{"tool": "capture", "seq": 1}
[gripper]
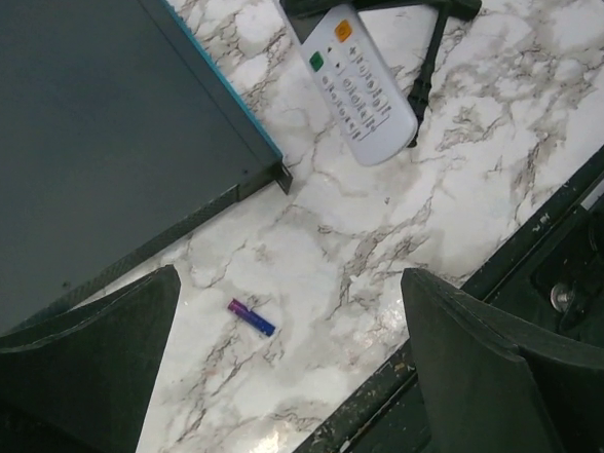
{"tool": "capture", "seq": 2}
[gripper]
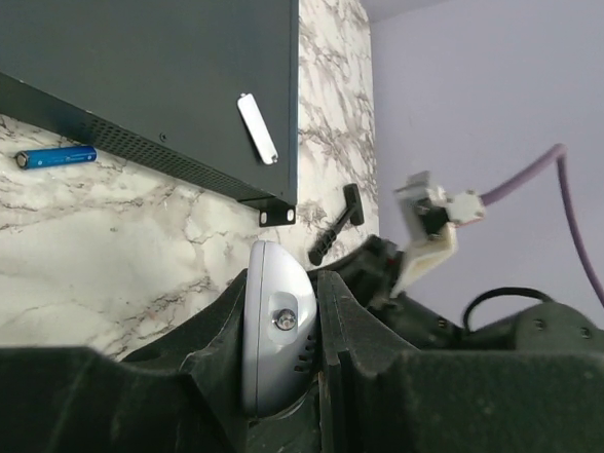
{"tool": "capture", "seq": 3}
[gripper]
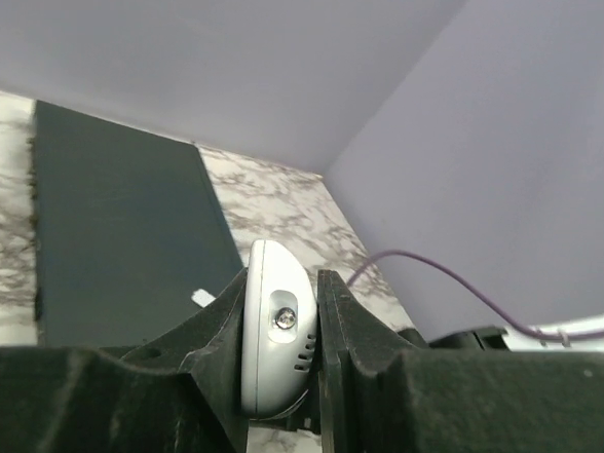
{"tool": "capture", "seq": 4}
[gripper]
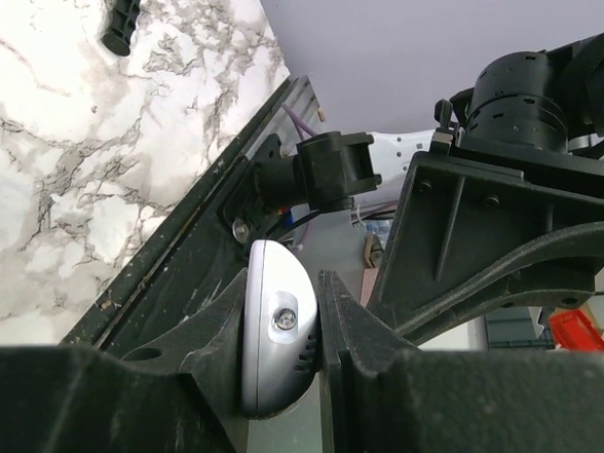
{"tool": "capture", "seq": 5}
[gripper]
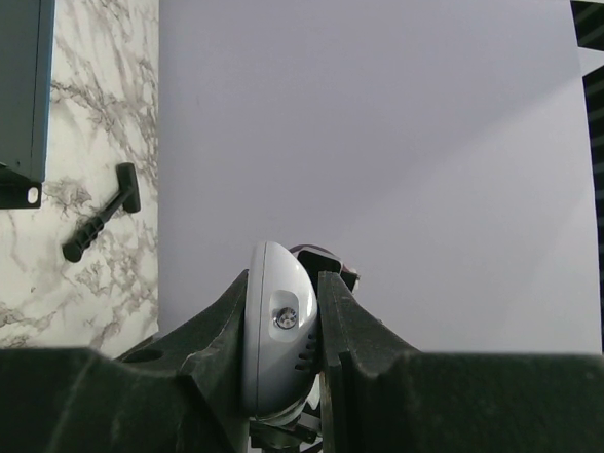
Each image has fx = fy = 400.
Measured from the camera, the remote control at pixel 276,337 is 0.10 m away.
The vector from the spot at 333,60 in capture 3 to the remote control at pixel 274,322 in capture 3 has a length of 0.93 m.
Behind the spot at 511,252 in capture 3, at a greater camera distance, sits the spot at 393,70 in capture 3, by 0.20 m.
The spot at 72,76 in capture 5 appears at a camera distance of 0.45 m.
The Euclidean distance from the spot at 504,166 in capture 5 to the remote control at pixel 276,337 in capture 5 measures 0.91 m.
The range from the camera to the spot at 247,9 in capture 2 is 0.36 m.
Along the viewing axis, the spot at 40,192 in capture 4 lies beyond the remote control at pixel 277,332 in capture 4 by 0.17 m.
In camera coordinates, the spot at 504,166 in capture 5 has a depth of 0.87 m.
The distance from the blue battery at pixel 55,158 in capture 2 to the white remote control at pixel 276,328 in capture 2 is 0.19 m.
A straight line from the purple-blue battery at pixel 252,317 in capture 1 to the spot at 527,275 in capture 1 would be 0.27 m long.
